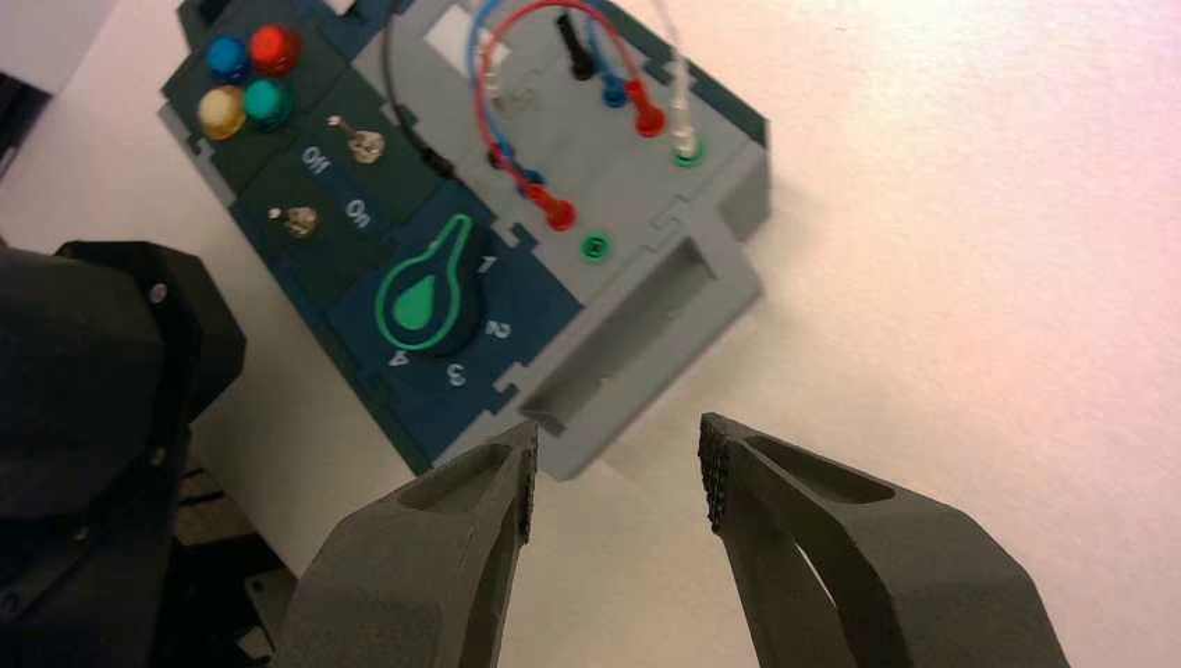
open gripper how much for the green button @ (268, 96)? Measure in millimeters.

25 millimeters.

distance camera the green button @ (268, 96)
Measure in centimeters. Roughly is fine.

33 centimeters.

